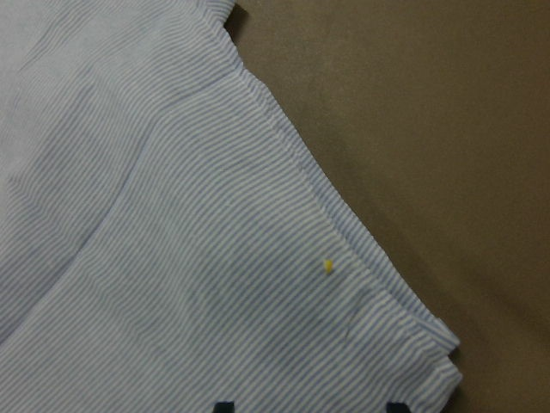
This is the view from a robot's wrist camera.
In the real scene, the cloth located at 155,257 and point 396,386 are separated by 112 millimeters, point to point.
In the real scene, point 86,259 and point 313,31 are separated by 163 millimeters, point to point.
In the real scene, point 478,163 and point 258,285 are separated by 108 millimeters, point to point.
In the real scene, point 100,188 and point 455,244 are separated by 164 millimeters, point to point.
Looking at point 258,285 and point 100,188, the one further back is point 100,188.
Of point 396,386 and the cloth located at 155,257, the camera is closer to point 396,386.
